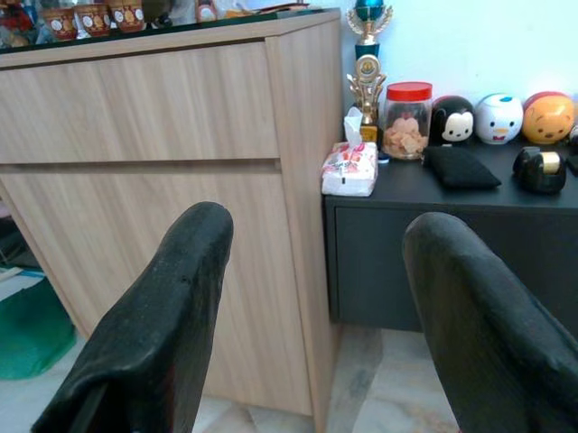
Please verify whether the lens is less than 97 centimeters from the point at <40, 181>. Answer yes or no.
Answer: yes
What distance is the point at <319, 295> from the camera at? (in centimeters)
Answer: 72.5
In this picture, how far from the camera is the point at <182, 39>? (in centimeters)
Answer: 45.3
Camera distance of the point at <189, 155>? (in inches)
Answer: 21.3
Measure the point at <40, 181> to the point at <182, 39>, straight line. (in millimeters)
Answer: 400
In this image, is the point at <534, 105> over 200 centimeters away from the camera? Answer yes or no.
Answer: no
